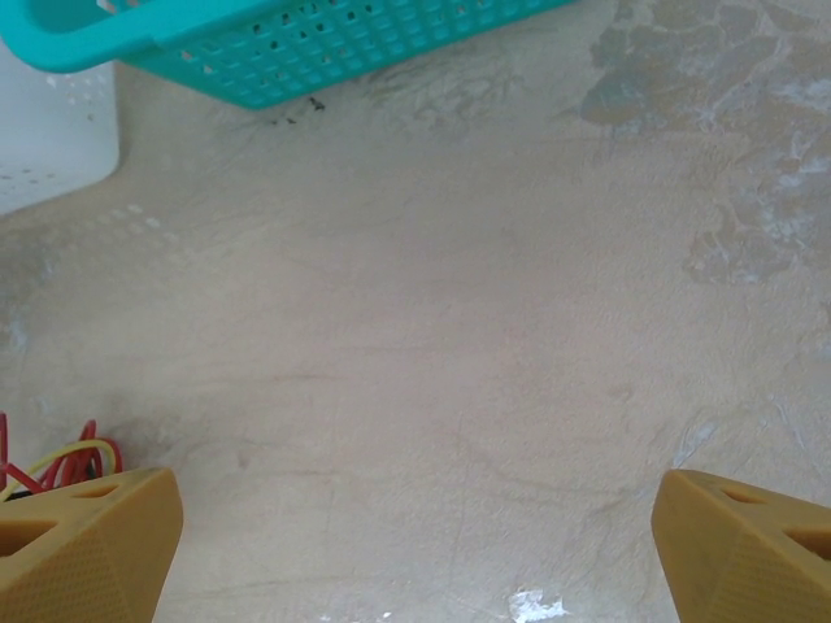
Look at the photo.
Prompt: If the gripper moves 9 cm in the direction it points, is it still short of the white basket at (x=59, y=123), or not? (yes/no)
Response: yes

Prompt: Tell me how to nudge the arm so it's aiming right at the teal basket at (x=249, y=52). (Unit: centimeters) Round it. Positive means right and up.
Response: [-7, +7]

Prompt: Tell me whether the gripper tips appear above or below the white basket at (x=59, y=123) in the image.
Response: below

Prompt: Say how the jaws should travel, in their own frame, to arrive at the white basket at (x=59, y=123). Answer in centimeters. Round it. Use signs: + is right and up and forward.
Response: [-17, +4, +18]

